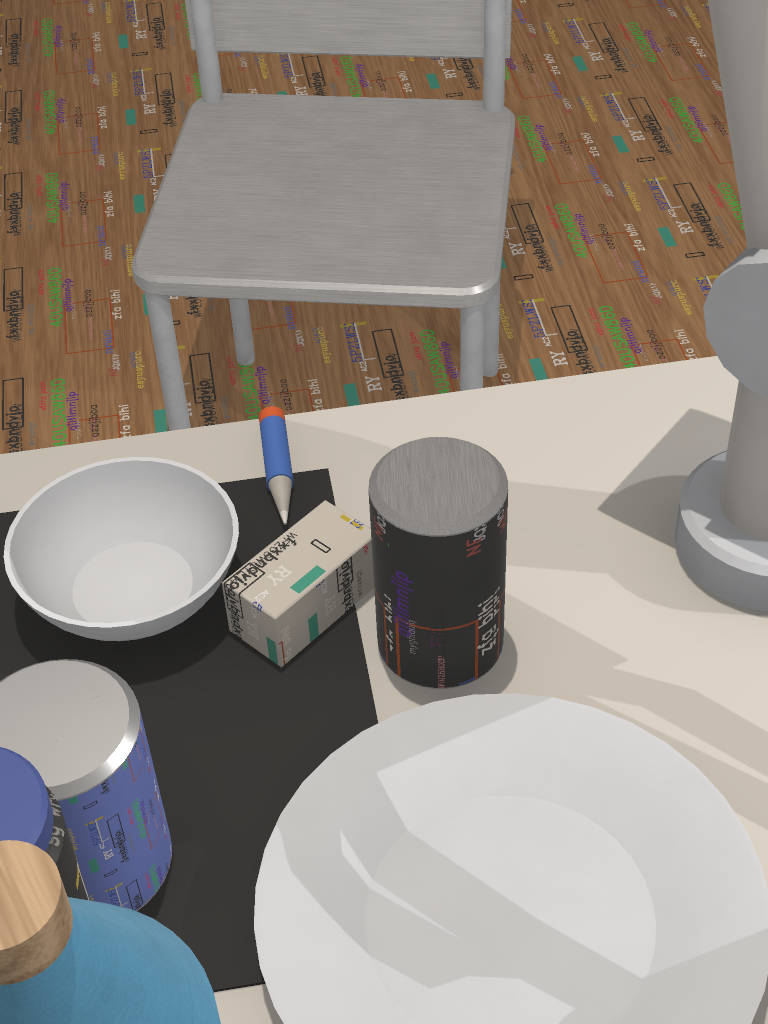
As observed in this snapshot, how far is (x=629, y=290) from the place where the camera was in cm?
252.7

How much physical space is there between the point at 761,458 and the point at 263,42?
143.2 cm

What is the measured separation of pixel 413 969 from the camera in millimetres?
685

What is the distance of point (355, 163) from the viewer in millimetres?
1987

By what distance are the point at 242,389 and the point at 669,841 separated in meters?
1.74

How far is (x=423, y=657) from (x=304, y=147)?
1358 mm

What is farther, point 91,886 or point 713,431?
point 713,431

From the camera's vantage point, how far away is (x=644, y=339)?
243.9 cm

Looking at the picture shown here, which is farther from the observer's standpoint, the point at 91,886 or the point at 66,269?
the point at 66,269

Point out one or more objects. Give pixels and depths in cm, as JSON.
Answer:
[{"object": "can", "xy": [93, 772], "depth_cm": 63.6}, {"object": "plate", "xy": [510, 877], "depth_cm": 71.5}]

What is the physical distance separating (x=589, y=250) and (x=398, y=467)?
76.41 inches

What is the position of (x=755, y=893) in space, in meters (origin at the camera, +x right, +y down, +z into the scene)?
(0.164, 0.168, 0.687)

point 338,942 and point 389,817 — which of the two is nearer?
point 338,942

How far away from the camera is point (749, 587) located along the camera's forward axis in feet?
2.67

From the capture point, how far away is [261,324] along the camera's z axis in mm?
2499

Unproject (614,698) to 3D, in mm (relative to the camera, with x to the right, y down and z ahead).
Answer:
(117, 95, 792)

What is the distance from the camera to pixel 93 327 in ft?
8.23

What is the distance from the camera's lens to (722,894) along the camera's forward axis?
2.275ft
